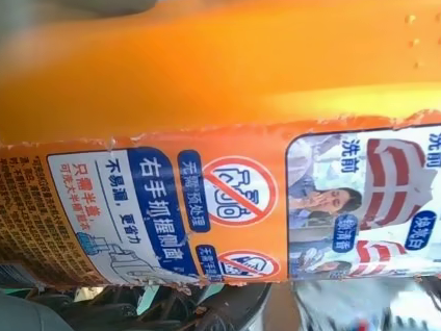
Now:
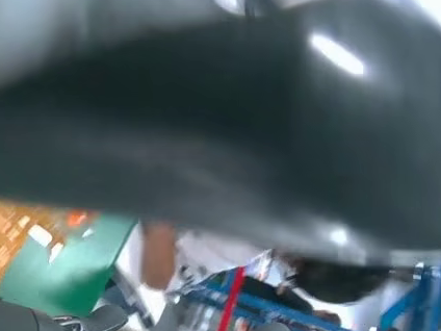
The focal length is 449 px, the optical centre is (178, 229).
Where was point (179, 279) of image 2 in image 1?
out of view
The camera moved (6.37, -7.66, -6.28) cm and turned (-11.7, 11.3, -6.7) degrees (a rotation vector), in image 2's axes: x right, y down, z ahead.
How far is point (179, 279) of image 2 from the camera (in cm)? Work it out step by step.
Match in image 1: out of view, so can't triangulate
Depth by eye ≈ 109.9 cm
